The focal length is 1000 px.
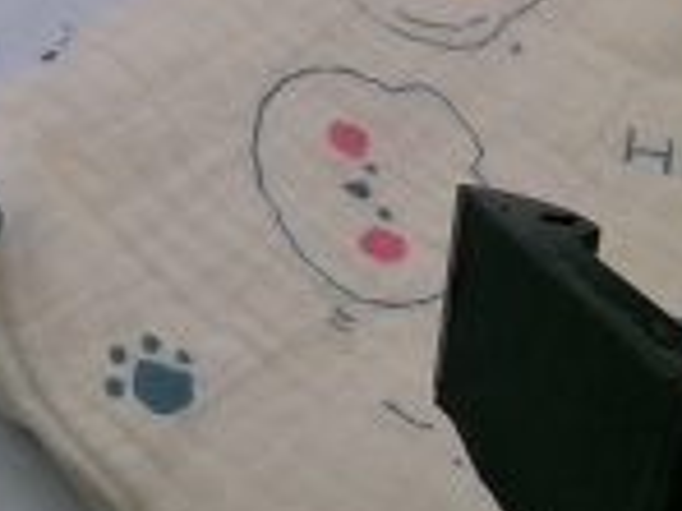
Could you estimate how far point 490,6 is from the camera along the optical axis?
0.778 feet

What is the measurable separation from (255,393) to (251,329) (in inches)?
0.47

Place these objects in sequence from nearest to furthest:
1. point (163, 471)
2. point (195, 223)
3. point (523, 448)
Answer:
point (523, 448), point (163, 471), point (195, 223)

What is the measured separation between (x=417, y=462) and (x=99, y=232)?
6.3cm

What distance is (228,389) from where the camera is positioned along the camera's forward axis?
0.16m

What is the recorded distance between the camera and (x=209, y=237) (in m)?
0.17

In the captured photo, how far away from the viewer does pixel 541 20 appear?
0.798ft

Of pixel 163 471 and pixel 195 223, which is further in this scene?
pixel 195 223

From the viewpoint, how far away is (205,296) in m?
0.17

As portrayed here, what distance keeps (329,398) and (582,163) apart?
0.275 feet

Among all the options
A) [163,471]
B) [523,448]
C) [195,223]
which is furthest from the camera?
[195,223]

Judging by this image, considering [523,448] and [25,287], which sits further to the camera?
[25,287]

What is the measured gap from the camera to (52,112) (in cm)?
16.9

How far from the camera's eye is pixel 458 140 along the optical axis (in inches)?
8.30

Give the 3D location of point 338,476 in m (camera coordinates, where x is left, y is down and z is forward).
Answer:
(0.001, 0.034, 0.161)

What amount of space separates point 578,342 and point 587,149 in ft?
0.46

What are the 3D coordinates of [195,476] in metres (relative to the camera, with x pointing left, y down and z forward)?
(0.022, 0.033, 0.151)

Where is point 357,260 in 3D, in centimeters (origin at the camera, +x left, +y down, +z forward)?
(-0.2, 0.1, 18.7)

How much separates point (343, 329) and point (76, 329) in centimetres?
4.8

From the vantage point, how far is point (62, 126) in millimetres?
168

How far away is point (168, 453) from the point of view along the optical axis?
0.493 ft

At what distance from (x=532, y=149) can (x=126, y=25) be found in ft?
0.28
